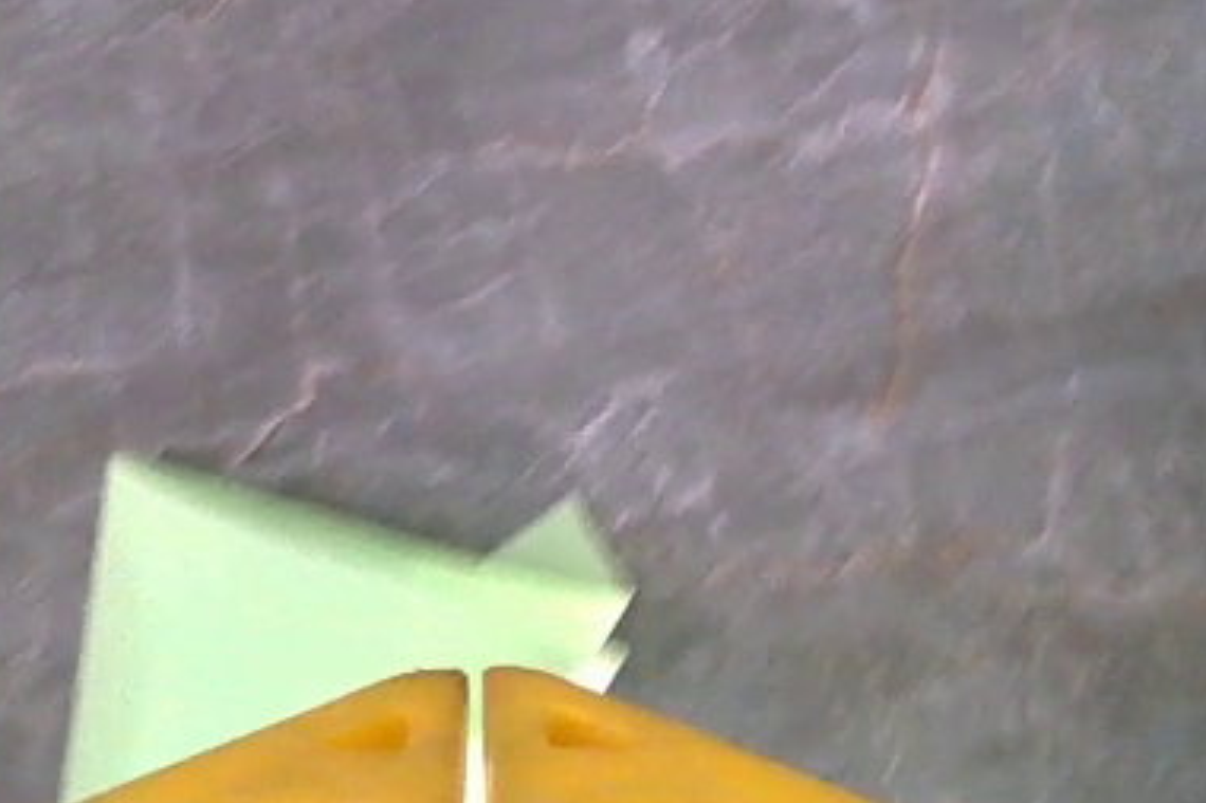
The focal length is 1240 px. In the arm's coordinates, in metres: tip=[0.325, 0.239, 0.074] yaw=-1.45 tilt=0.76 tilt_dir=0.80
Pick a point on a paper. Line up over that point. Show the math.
Paper: at (249, 607)
Where the gripper would land: (737, 617)
Error right in the picture ≈ -0.068 m
Error up in the picture ≈ -0.003 m
Picture right, in the arm's axes = (cos(yaw), sin(yaw)) = (cos(-1.45), sin(-1.45)) = (0.121, -0.993)
Picture up, in the arm's axes = (-sin(yaw), cos(yaw)) = (0.993, 0.121)
Move = error right * picture right + error up * picture up = -0.068 * (0.121, -0.993) + (-0.003) * (0.993, 0.121) = (-0.011, 0.067) m
New position = tip + move = (0.325, 0.239) + (-0.011, 0.067) = (0.314, 0.306) m
Distance to move = sqrt((-0.011)^2 + 0.067^2) = 0.068 m
Lined up already (within 0.02 m)? 0.068 >= 0.02, so no
